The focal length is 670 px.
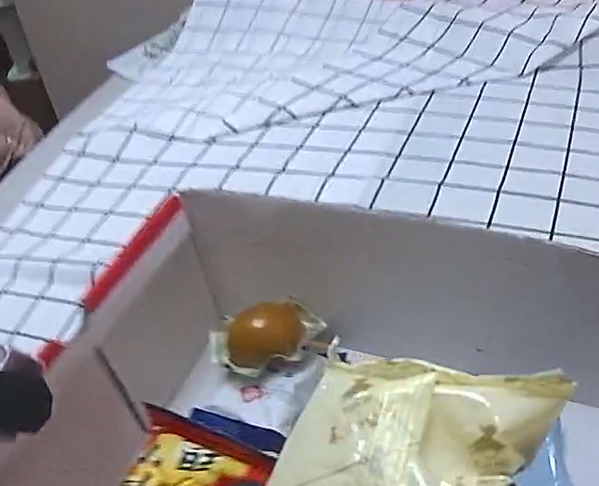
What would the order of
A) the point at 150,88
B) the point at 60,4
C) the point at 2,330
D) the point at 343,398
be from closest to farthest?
1. the point at 343,398
2. the point at 2,330
3. the point at 150,88
4. the point at 60,4

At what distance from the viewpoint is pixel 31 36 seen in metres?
1.28

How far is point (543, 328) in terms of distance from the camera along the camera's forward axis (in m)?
0.33

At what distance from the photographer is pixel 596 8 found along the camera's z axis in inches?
25.50

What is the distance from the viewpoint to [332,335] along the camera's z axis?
16.24 inches

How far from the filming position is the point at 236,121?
26.00 inches

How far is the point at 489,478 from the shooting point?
4.46 inches

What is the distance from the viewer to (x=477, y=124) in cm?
59.2

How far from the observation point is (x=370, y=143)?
0.60 m

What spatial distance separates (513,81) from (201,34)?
0.41 metres

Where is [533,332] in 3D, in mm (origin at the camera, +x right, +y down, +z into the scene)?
(122, 46, 335)

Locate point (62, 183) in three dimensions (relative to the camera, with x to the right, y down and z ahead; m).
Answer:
(-0.239, -0.064, 0.653)

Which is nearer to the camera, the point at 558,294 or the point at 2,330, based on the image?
the point at 558,294

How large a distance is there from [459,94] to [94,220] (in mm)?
364

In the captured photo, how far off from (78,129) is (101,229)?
22.5 cm

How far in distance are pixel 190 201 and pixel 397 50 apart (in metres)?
0.42

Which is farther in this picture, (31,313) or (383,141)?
(383,141)

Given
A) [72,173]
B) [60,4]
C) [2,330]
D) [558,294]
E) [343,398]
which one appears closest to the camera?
[343,398]

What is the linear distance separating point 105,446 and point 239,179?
0.29m

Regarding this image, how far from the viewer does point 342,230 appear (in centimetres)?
35.7

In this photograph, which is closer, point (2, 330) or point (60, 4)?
point (2, 330)

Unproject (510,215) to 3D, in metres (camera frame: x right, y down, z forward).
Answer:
(0.156, -0.023, 0.487)

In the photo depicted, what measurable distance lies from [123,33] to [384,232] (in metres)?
1.01
